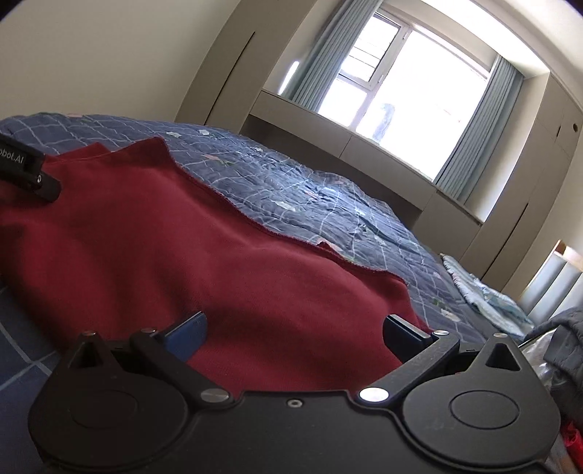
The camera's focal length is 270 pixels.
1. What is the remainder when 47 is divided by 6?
The remainder is 5
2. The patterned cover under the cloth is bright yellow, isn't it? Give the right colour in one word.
Blue
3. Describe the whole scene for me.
The view is tilted and shows a dark red cloth spread over a bed or similar surface with a blue patterned cover. Behind it are plain pale panels and a bright window with curtains. Black gripper parts show along the bottom and at the left edge.
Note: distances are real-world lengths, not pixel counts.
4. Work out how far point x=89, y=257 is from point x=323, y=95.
Approximately 2.21 m.
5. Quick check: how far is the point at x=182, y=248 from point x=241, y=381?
Approximately 0.11 m.
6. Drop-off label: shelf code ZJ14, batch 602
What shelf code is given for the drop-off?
The shelf code is ZJ14.
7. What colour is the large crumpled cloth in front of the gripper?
It is dark red.
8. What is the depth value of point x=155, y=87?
Approximately 1.33 m.
